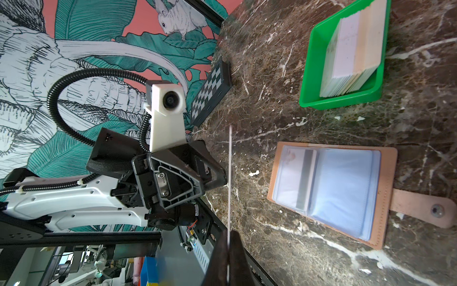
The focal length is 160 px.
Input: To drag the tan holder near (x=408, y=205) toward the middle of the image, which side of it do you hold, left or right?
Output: left
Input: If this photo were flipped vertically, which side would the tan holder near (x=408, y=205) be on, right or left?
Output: right
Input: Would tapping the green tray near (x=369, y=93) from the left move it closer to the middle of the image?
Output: no
